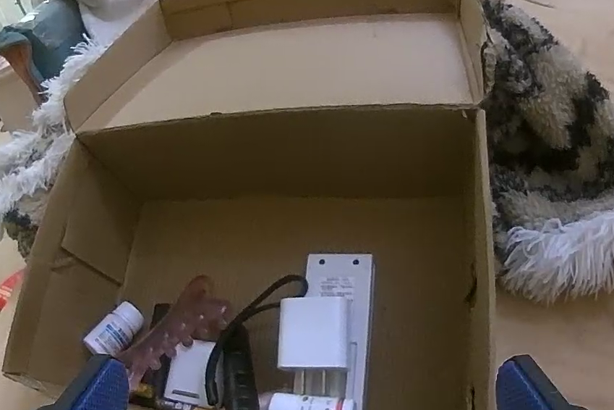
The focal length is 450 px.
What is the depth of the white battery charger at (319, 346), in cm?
25.7
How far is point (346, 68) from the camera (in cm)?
27.5
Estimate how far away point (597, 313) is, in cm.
26.9
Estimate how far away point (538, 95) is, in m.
0.290
